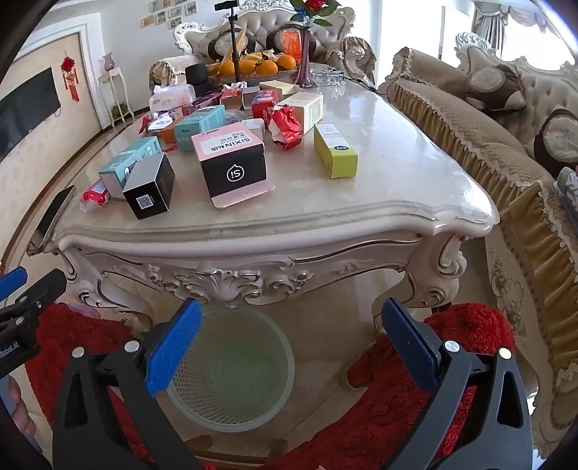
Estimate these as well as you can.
Query: From this vantage point, how far off is the spot at (298, 238)? Roughly is fine. Use a full sentence.
Result: The depth of the spot at (298, 238) is 19 centimetres.
Query: Estimate depth: the spot at (330, 196). Roughly is fine. Use a full sentence.
Result: The depth of the spot at (330, 196) is 21 centimetres.
Query: distance from camera to the spot at (255, 173)? Roughly is fine. Use a full sentence.
Result: The spot at (255, 173) lies at roughly 21 centimetres from the camera.
Query: I need to know which is nearer the camera, the spot at (467, 200) or the spot at (409, 327). Use a full sentence.
Result: In this photo, of the spot at (467, 200) and the spot at (409, 327), the one closer to the camera is the spot at (409, 327).
